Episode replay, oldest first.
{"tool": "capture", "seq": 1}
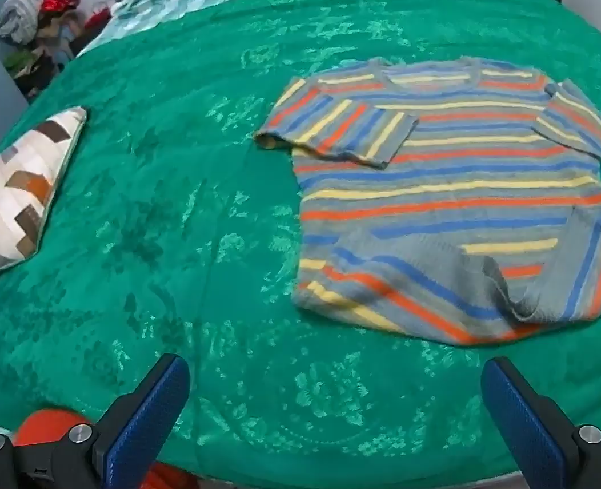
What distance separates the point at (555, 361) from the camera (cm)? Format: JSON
{"value_cm": 19.7}
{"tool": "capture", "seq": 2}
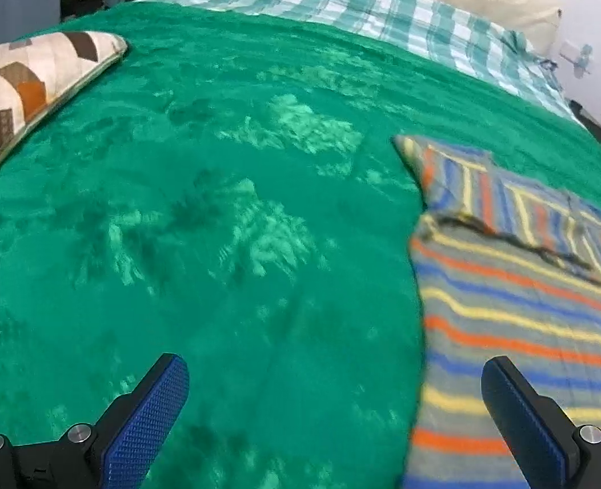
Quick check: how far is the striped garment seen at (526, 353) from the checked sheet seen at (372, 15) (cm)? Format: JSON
{"value_cm": 128.9}
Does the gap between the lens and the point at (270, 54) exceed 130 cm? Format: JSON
{"value": false}
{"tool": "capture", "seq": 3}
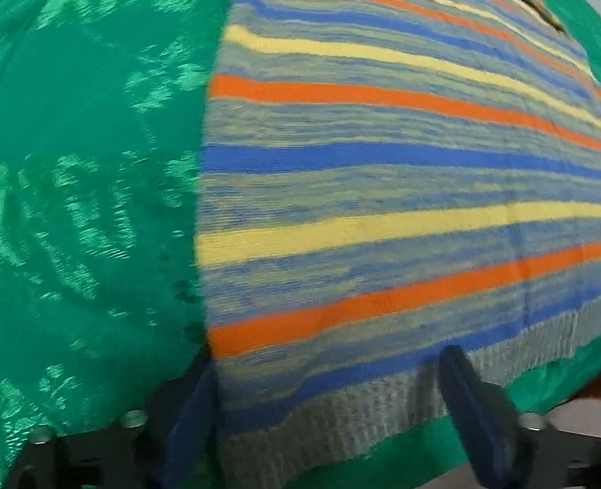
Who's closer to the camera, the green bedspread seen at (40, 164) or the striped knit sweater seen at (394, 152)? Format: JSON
{"value": "green bedspread"}
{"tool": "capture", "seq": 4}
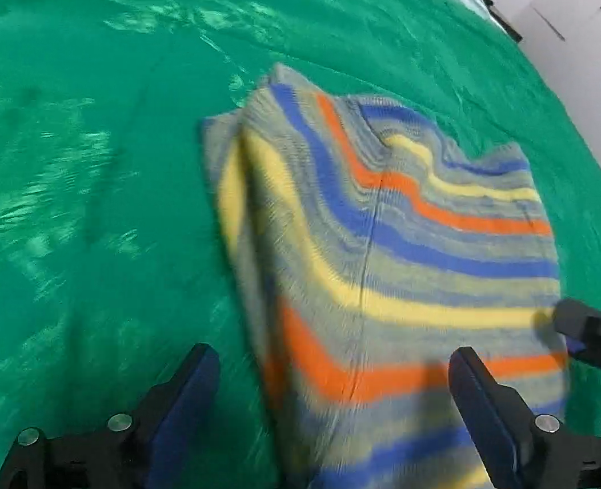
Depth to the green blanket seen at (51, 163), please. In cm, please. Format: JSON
{"value_cm": 10.2}
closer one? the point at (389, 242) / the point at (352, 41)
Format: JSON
{"value": "point at (389, 242)"}
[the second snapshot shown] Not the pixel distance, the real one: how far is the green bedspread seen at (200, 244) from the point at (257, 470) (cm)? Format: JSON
{"value_cm": 14.1}
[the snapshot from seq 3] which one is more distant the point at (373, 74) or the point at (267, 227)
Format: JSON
{"value": "point at (373, 74)"}
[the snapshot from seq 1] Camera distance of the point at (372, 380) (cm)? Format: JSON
{"value_cm": 22.6}
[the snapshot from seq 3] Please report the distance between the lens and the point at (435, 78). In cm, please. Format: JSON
{"value_cm": 13.9}
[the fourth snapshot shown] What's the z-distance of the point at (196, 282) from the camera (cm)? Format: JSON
{"value_cm": 11.1}
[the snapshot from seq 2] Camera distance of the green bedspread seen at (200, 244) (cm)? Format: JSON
{"value_cm": 22.3}
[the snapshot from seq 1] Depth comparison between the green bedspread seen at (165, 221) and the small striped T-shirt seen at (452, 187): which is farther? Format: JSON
{"value": "green bedspread"}
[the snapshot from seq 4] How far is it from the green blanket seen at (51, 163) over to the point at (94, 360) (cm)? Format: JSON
{"value_cm": 7.2}
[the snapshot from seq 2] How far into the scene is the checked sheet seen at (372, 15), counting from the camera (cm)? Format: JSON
{"value_cm": 109.0}
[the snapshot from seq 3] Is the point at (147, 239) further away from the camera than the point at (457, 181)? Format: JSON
{"value": false}
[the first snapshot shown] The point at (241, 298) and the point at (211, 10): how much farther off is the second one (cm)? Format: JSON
{"value_cm": 51.1}
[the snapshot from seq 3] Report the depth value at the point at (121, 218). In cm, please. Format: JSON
{"value_cm": 9.3}
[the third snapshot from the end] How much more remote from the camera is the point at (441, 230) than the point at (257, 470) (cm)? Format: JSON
{"value_cm": 14.4}
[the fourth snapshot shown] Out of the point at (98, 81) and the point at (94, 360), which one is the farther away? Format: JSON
{"value": "point at (98, 81)"}
